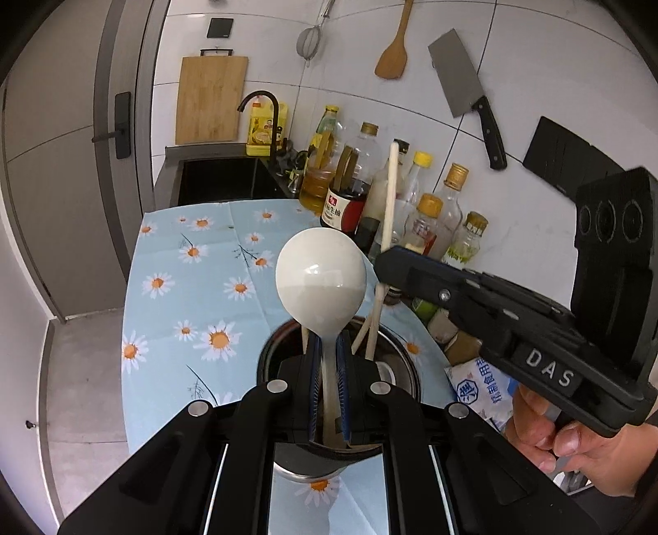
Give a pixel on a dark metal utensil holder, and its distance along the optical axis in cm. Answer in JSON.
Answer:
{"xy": [395, 362], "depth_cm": 17.6}

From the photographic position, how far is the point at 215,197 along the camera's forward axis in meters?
0.932

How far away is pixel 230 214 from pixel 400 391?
57.1 cm

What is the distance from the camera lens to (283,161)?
0.831 metres

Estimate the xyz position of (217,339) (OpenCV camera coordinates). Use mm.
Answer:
(-154, 87, 315)

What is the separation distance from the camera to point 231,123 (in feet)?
2.694

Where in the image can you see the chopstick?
[391, 198]

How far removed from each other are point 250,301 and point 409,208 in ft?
1.032

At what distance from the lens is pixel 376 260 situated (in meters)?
0.128

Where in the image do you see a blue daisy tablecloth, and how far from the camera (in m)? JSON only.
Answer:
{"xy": [198, 280], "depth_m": 0.383}

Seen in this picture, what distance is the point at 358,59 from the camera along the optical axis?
511 millimetres

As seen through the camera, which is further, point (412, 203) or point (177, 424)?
point (412, 203)

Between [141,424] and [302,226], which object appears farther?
[302,226]

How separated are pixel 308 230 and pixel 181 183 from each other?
2.414 ft

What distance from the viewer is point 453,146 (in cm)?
36.8

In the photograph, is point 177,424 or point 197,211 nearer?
point 177,424

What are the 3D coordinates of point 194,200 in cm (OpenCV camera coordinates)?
(-54.8, -30.1, 88.4)

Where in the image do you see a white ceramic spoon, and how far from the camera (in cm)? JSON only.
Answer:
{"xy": [321, 284], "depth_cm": 10.2}

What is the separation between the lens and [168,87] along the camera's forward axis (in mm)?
601

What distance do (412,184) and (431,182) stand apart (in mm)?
50

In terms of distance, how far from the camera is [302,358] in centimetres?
9.8

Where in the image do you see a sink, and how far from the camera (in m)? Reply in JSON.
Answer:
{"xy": [222, 181], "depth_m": 0.904}
